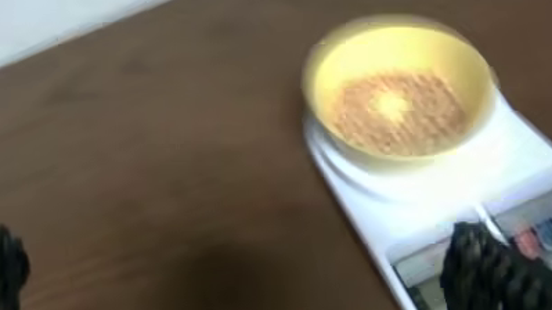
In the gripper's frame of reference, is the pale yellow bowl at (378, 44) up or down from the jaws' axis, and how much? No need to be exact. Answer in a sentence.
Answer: Shift 45 mm down.
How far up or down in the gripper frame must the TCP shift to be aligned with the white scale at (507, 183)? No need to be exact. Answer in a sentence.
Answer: You'd move 110 mm down.
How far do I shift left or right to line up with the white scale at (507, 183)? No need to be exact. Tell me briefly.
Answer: Something like 177 mm right.
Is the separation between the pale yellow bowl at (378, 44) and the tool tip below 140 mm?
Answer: No
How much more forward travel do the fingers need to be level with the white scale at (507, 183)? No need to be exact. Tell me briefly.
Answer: About 168 mm.
